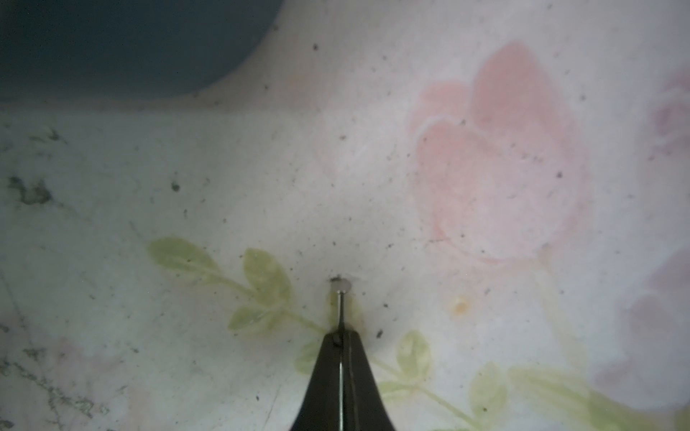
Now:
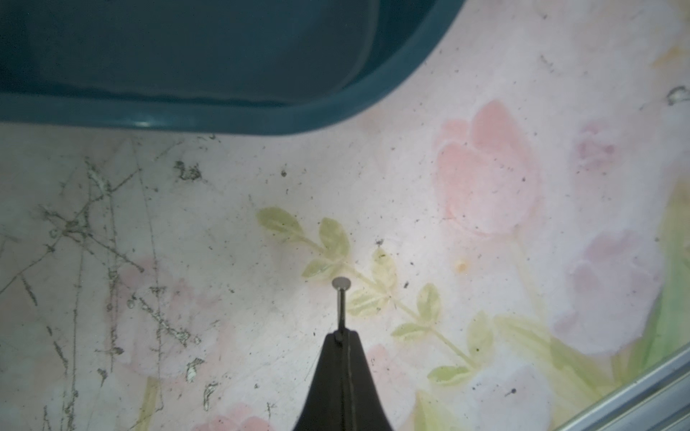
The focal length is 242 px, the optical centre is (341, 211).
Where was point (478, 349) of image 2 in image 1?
[485, 409]
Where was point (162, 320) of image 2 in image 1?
[51, 388]
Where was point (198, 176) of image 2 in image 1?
[48, 197]
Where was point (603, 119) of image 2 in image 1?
out of view
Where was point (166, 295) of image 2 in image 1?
[49, 358]
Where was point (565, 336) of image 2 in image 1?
[611, 389]
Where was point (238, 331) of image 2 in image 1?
[155, 397]
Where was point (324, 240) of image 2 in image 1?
[252, 280]
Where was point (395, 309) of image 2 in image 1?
hidden
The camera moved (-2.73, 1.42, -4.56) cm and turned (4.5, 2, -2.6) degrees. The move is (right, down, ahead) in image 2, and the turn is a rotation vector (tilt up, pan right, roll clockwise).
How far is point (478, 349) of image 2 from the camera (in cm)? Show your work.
Same point in image 1: (485, 409)
Lens distortion: small, but non-square pixels can throw off triangulation
Estimated depth ≈ 14.8 cm
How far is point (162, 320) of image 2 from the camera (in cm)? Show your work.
Same point in image 1: (51, 388)
Lens distortion: small, but non-square pixels can throw off triangulation
Estimated depth ≈ 13.8 cm
